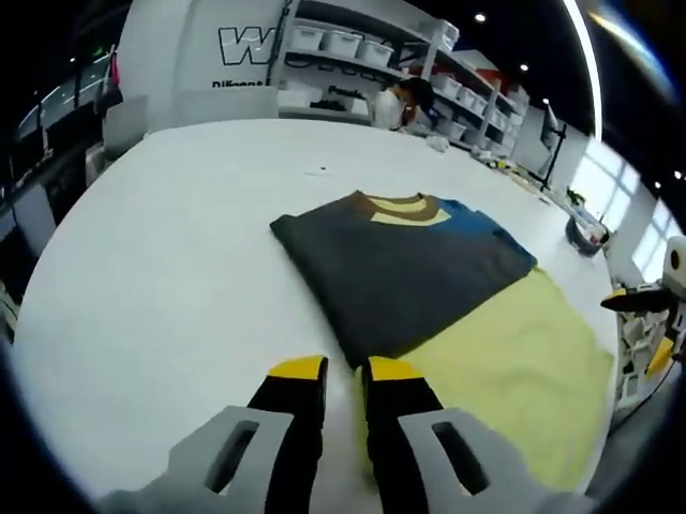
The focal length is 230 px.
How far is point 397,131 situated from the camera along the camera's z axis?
147.5cm

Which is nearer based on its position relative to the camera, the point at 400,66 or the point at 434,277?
the point at 434,277

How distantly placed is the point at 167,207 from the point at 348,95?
2.74 meters

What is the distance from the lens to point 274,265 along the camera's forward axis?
0.576ft

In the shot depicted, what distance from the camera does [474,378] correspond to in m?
0.13

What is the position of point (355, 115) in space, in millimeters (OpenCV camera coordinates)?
(63, -1328, 1838)

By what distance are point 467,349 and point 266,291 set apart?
0.15m

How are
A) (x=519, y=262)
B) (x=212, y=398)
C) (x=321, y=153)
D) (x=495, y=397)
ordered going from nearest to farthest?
(x=212, y=398)
(x=495, y=397)
(x=519, y=262)
(x=321, y=153)

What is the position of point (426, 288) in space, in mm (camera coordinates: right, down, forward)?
(64, 26, 179)

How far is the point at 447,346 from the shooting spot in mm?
144

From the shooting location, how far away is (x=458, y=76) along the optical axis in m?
2.29

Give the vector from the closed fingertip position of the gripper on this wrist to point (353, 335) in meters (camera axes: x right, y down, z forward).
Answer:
(0.005, -0.003, 0.008)

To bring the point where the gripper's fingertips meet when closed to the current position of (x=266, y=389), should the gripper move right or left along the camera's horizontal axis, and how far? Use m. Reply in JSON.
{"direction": "left", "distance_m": 0.030}

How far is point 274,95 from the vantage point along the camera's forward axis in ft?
2.49

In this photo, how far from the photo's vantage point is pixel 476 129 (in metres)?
2.91

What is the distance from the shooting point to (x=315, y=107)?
171.3cm

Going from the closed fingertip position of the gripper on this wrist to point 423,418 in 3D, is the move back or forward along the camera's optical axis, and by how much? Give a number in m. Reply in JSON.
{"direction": "back", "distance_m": 0.069}

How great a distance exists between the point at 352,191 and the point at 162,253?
0.25 meters

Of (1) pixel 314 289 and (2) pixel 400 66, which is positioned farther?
(2) pixel 400 66

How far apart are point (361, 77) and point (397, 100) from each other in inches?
52.44

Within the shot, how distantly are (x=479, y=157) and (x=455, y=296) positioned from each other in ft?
4.11

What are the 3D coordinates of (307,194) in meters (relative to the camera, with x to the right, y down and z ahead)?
(-0.052, -0.078, 0.275)

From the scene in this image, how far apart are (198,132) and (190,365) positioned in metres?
0.68

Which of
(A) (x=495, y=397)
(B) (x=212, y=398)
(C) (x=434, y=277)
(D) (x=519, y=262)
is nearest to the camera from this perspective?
(B) (x=212, y=398)

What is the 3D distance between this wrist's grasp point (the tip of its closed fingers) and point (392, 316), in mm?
43

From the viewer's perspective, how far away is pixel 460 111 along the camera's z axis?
9.288ft
